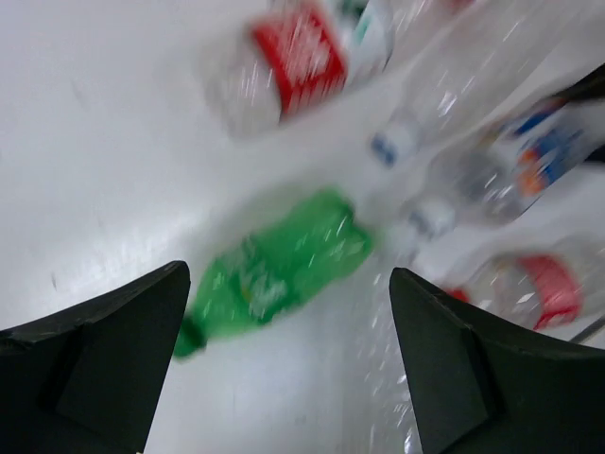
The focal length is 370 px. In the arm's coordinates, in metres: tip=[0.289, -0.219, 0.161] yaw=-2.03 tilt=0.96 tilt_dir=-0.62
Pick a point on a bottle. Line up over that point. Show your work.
Bottle: pixel (282, 264)
Where the gripper would land: (261, 263)
Offset right in the image ≈ 0.013 m
Offset up in the image ≈ 0.000 m
Image right, in the arm's axes = (cos(yaw), sin(yaw)) = (cos(-2.03), sin(-2.03)) = (-0.443, -0.896)
Image up, in the arm's axes = (-sin(yaw), cos(yaw)) = (0.896, -0.443)
Move = offset right · image right + offset up · image up = 0.013 · (-0.443, -0.896) + 0.000 · (0.896, -0.443) = (-0.006, -0.012) m
New position = tip + move = (0.289, -0.219) + (-0.006, -0.012) = (0.283, -0.231) m
Distance to move = √((-0.006)² + (-0.012)²) = 0.013 m
Lined up before the move (within 0.02 m)? 0.013 < 0.02, so yes
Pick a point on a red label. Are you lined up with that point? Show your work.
Red label: pixel (297, 43)
Where the gripper would land: (261, 263)
Offset right in the image ≈ 0.019 m
Offset up in the image ≈ 0.143 m
Image right, in the arm's axes = (cos(yaw), sin(yaw)) = (cos(-2.03), sin(-2.03)) = (-0.443, -0.896)
Image up, in the arm's axes = (-sin(yaw), cos(yaw)) = (0.896, -0.443)
Move = offset right · image right + offset up · image up = 0.019 · (-0.443, -0.896) + 0.143 · (0.896, -0.443) = (0.120, -0.080) m
New position = tip + move = (0.289, -0.219) + (0.120, -0.080) = (0.409, -0.299) m
Distance to move = √(0.120² + (-0.080)²) = 0.144 m
Lined up (within 0.02 m)? 0.144 ≥ 0.02, so no
